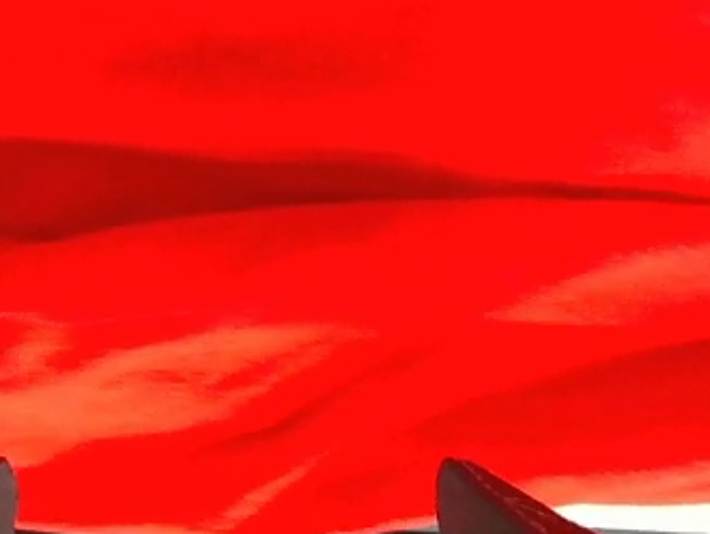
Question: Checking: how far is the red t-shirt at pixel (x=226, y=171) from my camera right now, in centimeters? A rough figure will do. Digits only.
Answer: 13

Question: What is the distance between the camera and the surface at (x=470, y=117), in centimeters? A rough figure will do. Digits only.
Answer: 12

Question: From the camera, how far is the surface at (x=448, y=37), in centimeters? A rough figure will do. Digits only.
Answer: 11

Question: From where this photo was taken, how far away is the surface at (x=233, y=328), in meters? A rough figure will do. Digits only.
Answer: 0.14

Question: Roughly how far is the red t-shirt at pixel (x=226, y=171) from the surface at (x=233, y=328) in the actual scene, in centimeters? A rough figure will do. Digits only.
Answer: 3

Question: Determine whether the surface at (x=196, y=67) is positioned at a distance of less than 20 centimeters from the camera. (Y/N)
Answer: Y

